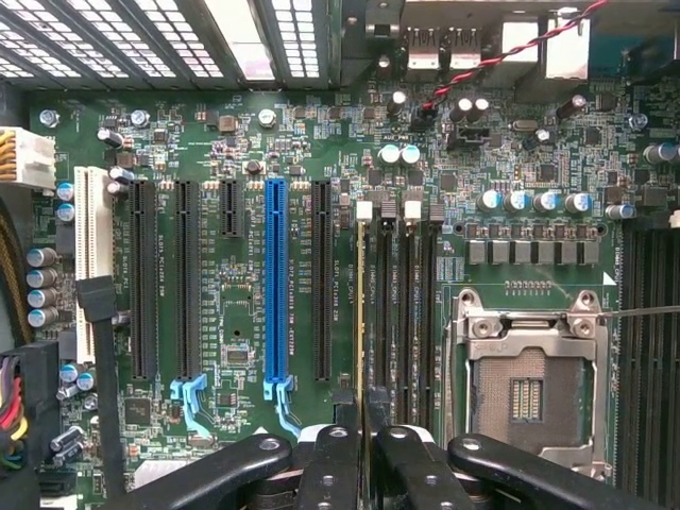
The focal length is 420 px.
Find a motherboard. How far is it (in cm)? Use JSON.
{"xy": [303, 247], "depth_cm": 19.3}
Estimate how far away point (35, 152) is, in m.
0.178
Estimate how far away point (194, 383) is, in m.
0.187
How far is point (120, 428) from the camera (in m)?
0.196
